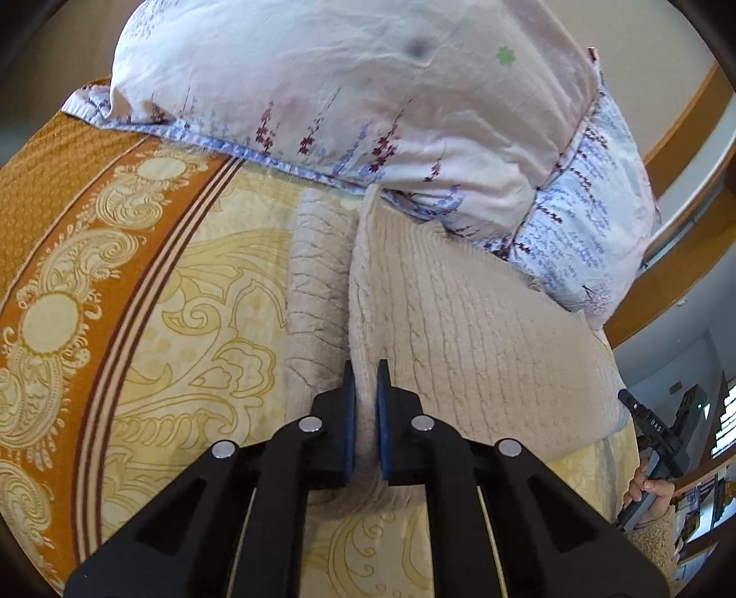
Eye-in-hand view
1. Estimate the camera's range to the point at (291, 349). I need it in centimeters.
13.1 centimeters
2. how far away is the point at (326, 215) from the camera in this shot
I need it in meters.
0.186 meters
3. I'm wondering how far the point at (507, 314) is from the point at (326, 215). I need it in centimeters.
19.7 centimeters
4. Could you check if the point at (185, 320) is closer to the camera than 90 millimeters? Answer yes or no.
no
